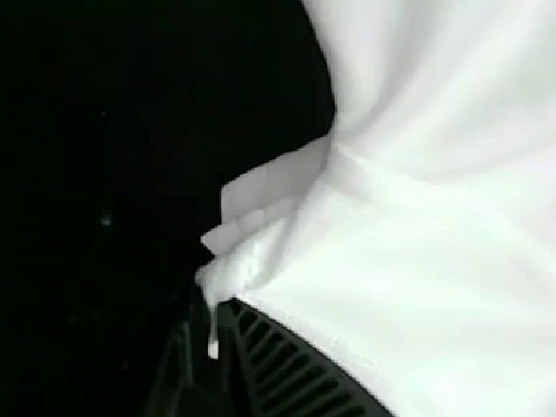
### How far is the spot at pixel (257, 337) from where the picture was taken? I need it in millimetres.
115 mm

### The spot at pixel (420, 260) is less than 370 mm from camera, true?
yes

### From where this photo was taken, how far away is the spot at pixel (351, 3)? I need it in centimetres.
12.4 cm

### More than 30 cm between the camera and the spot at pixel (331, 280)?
no

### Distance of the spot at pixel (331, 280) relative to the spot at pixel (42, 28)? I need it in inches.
3.4 in

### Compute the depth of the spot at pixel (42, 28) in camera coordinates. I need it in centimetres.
12.9 cm

